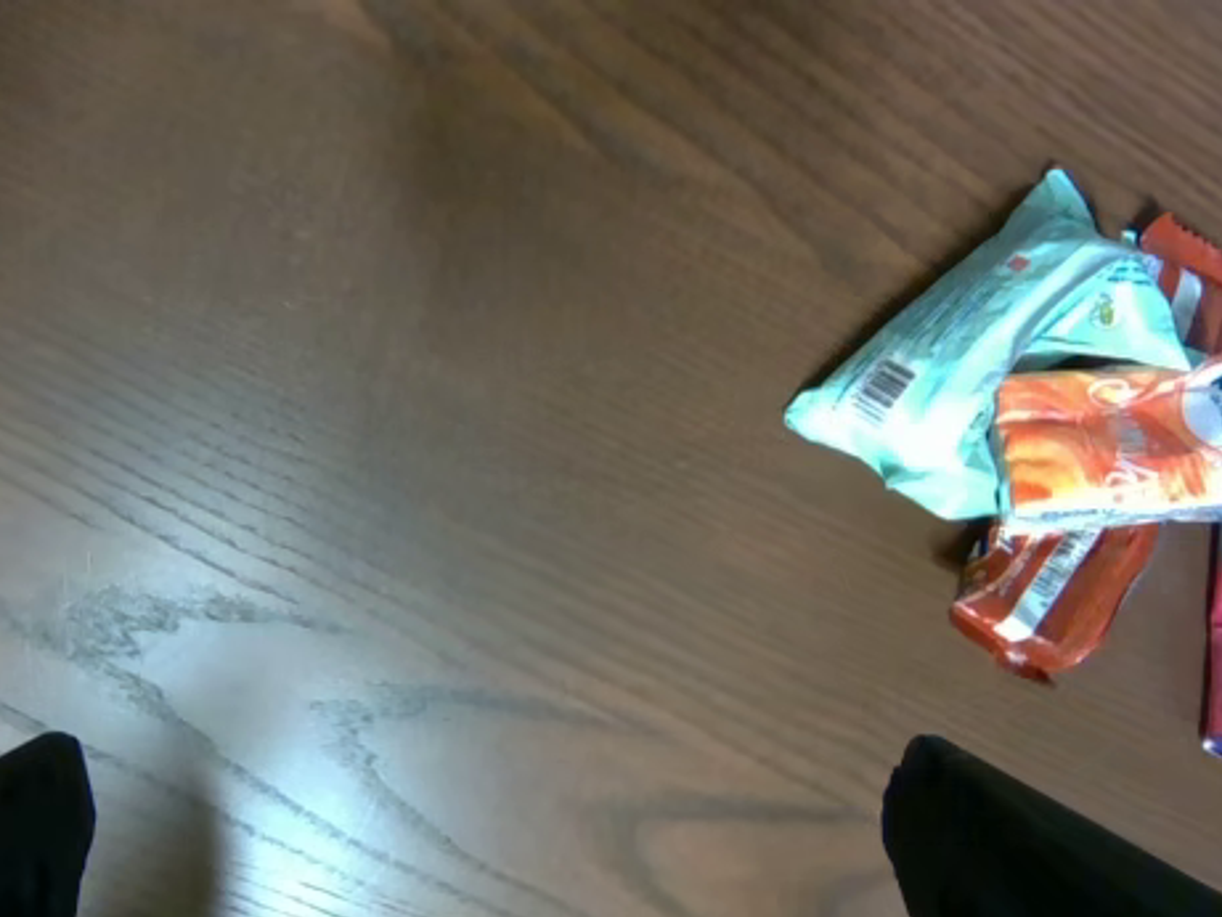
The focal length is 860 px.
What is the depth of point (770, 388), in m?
0.306
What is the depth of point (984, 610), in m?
0.298
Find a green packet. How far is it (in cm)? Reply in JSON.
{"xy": [1048, 300], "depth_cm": 26.4}
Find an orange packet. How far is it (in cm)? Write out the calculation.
Location: (1135, 446)
Edges: (1131, 370), (1150, 520)
Size in pixels = √((1150 - 1131)² + (520 - 370)²) = 151 px
True size ≈ 4.7 cm
Depth = focal length · true size / size in pixels = 860 · 4.7 / 151 = 26.8 cm
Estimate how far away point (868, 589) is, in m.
0.325
